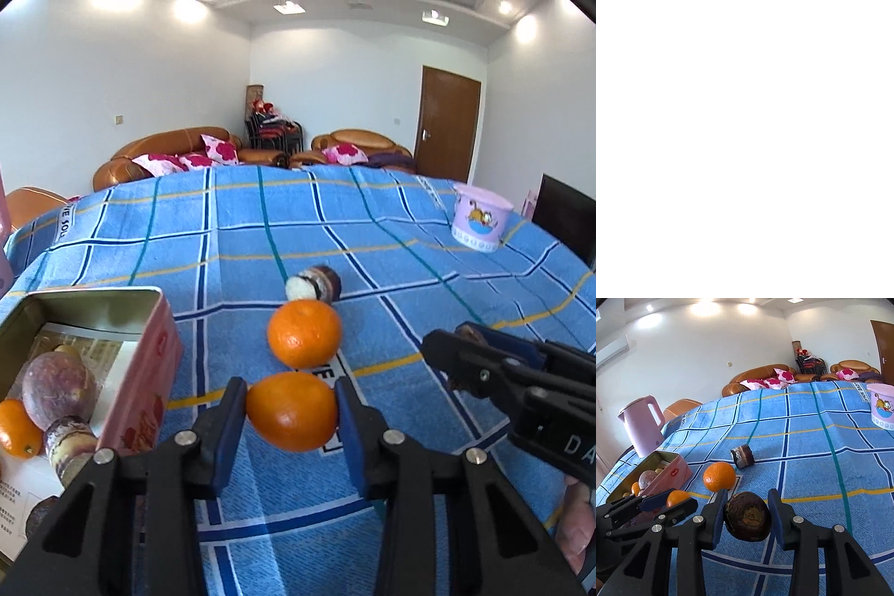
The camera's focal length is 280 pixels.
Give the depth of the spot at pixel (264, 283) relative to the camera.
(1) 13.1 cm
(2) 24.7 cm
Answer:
2
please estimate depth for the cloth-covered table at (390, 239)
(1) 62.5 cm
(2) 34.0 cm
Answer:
2
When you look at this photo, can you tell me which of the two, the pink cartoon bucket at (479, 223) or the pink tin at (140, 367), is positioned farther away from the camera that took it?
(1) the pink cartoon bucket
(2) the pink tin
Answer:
1
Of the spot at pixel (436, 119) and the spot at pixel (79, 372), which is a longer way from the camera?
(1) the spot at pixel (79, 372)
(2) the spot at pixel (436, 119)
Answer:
2
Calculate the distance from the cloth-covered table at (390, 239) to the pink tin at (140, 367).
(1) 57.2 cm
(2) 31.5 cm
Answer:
2
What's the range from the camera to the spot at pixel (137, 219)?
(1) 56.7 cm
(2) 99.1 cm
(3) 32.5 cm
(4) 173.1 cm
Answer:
3
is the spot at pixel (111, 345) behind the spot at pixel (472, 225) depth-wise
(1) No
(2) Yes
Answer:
1
